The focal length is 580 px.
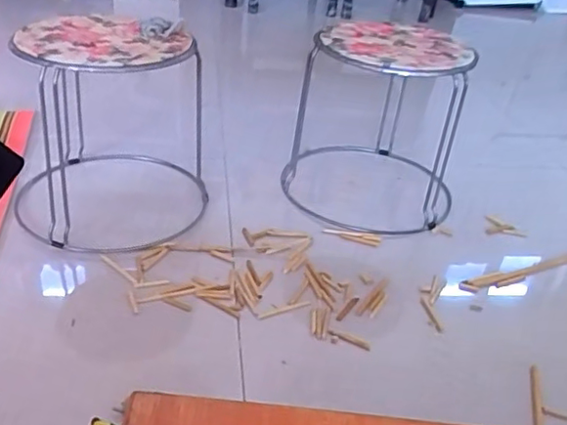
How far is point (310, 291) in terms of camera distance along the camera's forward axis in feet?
3.10

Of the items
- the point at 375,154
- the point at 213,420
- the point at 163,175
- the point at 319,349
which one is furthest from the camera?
the point at 163,175

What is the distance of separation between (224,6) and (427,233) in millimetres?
2040

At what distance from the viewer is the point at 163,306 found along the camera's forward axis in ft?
2.92

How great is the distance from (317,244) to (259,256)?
147mm

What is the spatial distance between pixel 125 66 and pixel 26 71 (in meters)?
1.14

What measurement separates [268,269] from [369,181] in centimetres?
60.2

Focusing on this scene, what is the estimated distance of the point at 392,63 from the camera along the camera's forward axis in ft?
3.26

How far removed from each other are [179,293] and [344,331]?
0.861ft

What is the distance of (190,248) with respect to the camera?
1.01 metres

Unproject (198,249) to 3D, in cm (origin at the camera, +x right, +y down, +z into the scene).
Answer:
(-14.9, 6.5, 101.4)

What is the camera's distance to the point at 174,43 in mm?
965

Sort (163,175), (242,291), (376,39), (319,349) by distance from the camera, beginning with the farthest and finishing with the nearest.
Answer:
(163,175) → (376,39) → (242,291) → (319,349)

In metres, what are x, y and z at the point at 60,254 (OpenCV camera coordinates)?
(-0.383, 0.072, 0.977)

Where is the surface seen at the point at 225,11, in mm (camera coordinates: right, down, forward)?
(-280, -965, 2802)

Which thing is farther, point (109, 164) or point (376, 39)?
point (109, 164)

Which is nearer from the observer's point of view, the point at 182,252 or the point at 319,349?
the point at 319,349

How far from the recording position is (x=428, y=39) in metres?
1.13

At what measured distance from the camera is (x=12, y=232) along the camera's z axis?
1010 millimetres

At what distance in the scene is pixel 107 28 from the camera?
39.75 inches

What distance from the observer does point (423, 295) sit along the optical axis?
96.7 cm

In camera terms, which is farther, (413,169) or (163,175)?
(163,175)

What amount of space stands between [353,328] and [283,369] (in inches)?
5.44
